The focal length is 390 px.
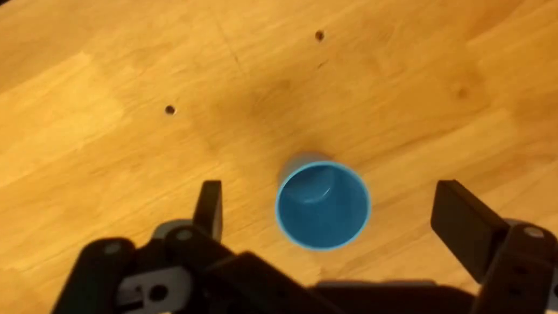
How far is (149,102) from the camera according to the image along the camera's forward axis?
1.208 feet

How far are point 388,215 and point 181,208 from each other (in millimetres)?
211

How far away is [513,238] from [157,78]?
320 mm

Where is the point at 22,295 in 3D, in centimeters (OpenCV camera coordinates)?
(-27.1, 14.7, 40.8)

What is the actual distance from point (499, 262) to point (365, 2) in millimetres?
310

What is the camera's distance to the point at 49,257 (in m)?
0.399

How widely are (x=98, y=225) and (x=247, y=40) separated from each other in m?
0.238

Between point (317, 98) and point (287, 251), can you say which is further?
point (287, 251)

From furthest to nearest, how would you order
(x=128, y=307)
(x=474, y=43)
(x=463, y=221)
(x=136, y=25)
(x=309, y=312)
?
1. (x=474, y=43)
2. (x=136, y=25)
3. (x=463, y=221)
4. (x=128, y=307)
5. (x=309, y=312)

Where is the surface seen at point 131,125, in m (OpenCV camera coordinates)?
(-0.142, -0.030, 0.372)

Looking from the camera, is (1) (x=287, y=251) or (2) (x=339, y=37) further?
(1) (x=287, y=251)

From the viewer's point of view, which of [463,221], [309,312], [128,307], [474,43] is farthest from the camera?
[474,43]

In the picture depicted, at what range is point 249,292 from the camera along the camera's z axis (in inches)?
3.31

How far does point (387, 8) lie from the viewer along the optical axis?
36.3 cm

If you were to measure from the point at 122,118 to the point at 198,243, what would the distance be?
0.296 metres

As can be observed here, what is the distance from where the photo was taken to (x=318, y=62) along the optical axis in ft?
1.215

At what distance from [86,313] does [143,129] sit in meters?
0.312

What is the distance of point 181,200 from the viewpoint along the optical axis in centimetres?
39.3

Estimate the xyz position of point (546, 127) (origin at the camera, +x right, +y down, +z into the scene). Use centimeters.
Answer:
(26.2, -2.9, 40.1)

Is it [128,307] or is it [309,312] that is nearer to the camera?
[309,312]

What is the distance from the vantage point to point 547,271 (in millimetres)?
96

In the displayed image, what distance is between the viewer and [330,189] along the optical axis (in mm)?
394

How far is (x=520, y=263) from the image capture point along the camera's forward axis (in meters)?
0.098
